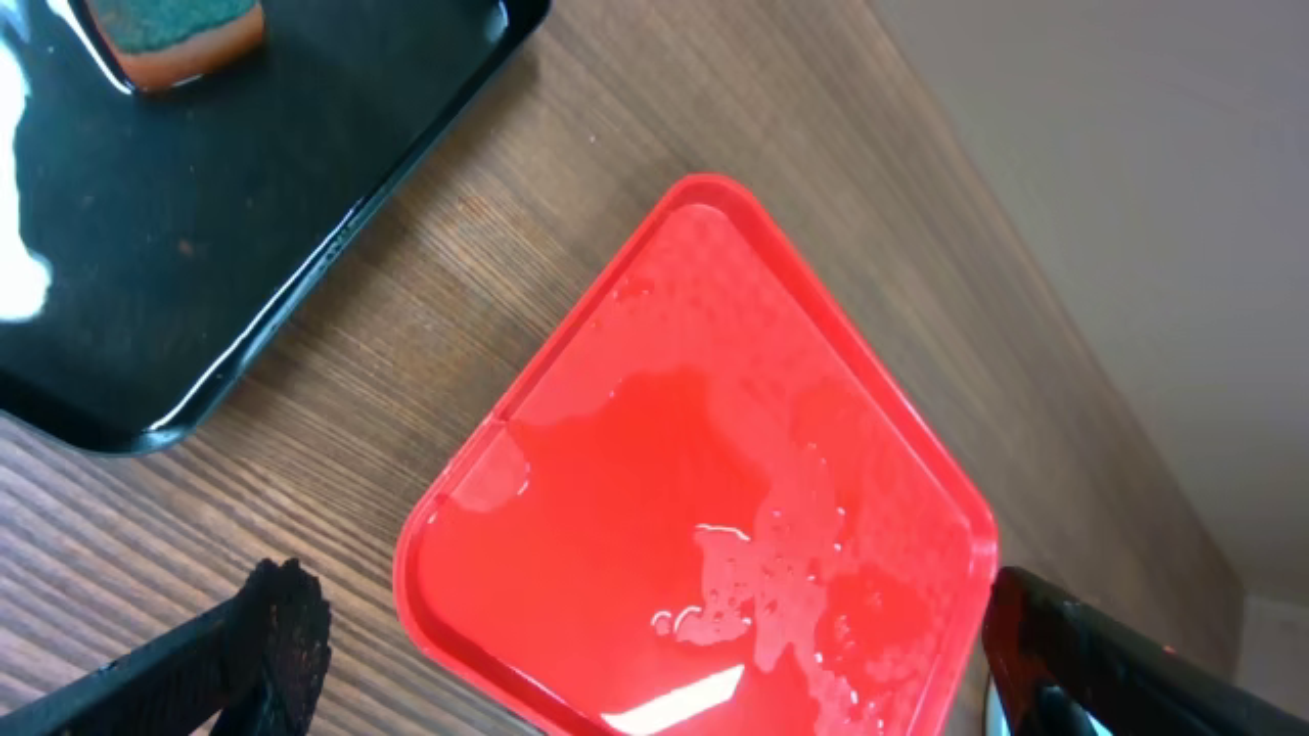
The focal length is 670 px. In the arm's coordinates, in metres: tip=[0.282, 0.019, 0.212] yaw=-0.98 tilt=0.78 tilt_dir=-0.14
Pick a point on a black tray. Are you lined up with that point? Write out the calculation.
Black tray: pixel (201, 191)
Going straight down, the gripper lands at: (358, 487)
Offset right in the picture: about -0.063 m
Offset up in the picture: about 0.114 m
Picture right, in the arm's axes = (cos(yaw), sin(yaw)) = (cos(-0.98), sin(-0.98)) = (0.557, -0.830)
Picture up, in the arm's axes = (-sin(yaw), cos(yaw)) = (0.830, 0.557)
Move = offset right * picture right + offset up * picture up = -0.063 * (0.557, -0.830) + 0.114 * (0.830, 0.557) = (0.060, 0.116) m
Goal = tip + move = (0.282, 0.019) + (0.060, 0.116) = (0.342, 0.135) m
Distance to move = sqrt(0.060^2 + 0.116^2) = 0.131 m
Lined up (within 0.02 m)? 0.131 >= 0.02, so no
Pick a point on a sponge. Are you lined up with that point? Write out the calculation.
Sponge: pixel (174, 39)
Going straight down, the gripper lands at: (358, 487)
Offset right in the picture: about -0.074 m
Offset up in the picture: about 0.159 m
Picture right, in the arm's axes = (cos(yaw), sin(yaw)) = (cos(-0.98), sin(-0.98)) = (0.557, -0.830)
Picture up, in the arm's axes = (-sin(yaw), cos(yaw)) = (0.830, 0.557)
Move = offset right * picture right + offset up * picture up = -0.074 * (0.557, -0.830) + 0.159 * (0.830, 0.557) = (0.091, 0.150) m
Goal = tip + move = (0.282, 0.019) + (0.091, 0.150) = (0.373, 0.169) m
Distance to move = sqrt(0.091^2 + 0.150^2) = 0.175 m
Lined up (within 0.02 m)? 0.175 >= 0.02, so no
